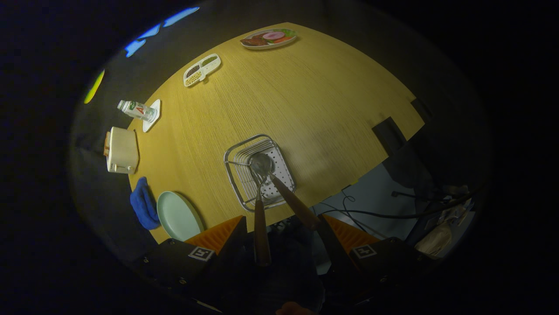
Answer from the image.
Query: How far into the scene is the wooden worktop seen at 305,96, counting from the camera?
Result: Approximately 11.0 inches
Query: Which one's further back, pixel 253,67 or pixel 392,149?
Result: Pixel 253,67
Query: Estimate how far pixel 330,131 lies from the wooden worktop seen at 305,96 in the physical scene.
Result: Approximately 4.2 inches
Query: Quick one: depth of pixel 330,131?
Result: Approximately 10.4 inches
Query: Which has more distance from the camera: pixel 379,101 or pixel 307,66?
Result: Pixel 307,66
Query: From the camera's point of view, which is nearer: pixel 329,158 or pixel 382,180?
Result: Pixel 329,158
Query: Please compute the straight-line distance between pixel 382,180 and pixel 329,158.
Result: Approximately 42.2 inches
